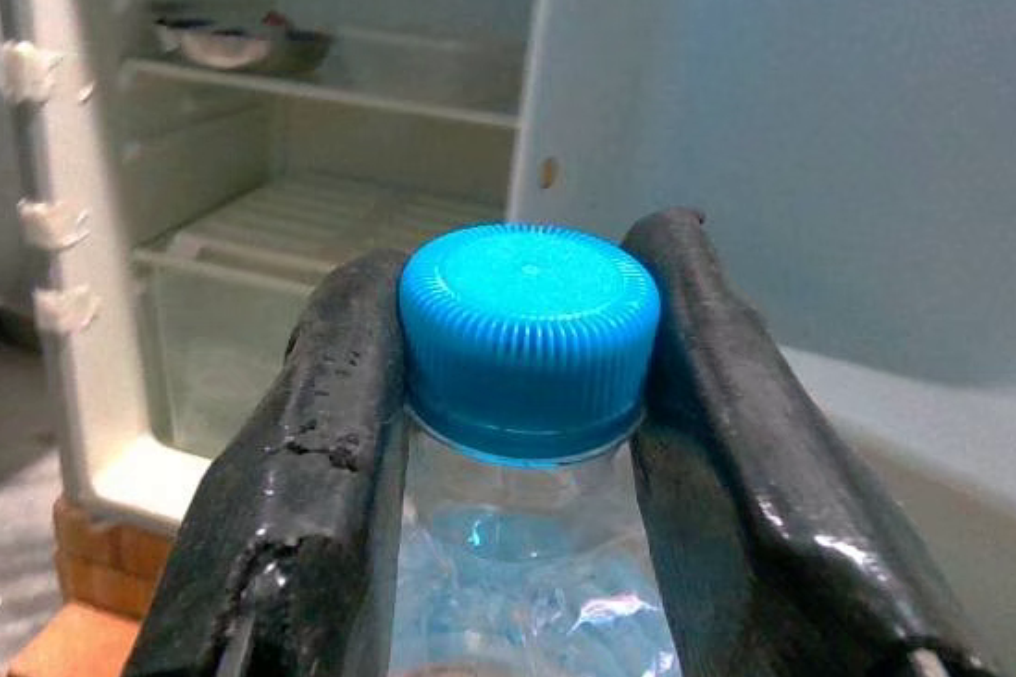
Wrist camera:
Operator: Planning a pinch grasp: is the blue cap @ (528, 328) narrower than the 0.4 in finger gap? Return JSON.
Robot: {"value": false}
